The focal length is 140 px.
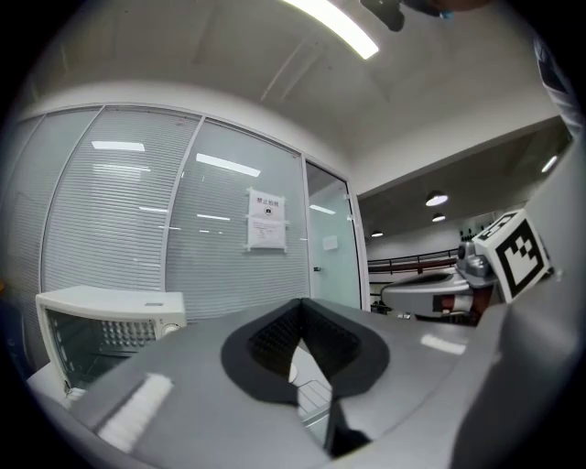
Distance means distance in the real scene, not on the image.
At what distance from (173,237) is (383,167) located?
2.449 metres

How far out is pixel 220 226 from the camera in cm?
84.2

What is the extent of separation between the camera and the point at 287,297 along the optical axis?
1.020 metres

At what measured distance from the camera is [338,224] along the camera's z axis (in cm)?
203.1

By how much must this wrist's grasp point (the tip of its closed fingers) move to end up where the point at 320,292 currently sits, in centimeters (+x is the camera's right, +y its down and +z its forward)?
(40.1, 94.2, 204.5)

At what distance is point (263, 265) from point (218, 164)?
32.75 inches

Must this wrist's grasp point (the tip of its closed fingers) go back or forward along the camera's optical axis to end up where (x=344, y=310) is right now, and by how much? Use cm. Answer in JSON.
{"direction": "back", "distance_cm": 3.2}

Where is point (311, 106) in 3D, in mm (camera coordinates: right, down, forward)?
(268, -2044, 1770)

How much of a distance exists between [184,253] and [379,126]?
2947mm

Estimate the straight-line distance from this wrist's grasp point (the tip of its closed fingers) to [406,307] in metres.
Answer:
0.121

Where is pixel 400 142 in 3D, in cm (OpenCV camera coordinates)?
(149.8, -128.5, 147.1)

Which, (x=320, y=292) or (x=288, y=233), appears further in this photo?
(x=320, y=292)

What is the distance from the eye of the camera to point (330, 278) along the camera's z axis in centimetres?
203.7

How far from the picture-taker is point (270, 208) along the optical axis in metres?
1.085

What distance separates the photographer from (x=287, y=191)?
123.1 cm

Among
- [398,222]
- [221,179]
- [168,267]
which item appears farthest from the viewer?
[398,222]

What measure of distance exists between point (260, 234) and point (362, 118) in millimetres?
2712

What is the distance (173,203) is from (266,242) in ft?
2.230

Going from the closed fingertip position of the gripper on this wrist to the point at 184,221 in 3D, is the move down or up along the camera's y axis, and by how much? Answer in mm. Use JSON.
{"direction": "up", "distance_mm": 123}

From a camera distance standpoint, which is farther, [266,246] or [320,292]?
[320,292]

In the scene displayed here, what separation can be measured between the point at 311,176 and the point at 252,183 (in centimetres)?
84.7

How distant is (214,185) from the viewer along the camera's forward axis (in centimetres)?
86.6

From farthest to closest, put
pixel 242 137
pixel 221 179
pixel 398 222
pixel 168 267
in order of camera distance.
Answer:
1. pixel 398 222
2. pixel 242 137
3. pixel 221 179
4. pixel 168 267

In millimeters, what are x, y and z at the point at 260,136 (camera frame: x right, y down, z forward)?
(-338, -942, 1164)

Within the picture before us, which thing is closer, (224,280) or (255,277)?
(224,280)

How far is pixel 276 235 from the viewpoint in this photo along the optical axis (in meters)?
1.067

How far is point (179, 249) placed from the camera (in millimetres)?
664
